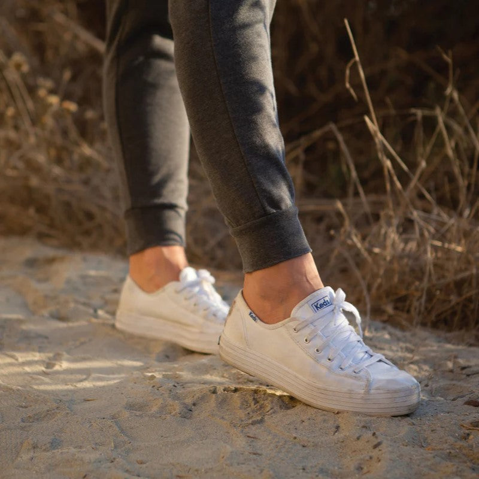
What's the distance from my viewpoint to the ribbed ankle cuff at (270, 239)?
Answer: 103.9 centimetres
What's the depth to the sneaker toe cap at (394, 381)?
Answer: 103.9 centimetres
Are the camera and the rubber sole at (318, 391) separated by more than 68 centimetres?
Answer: yes
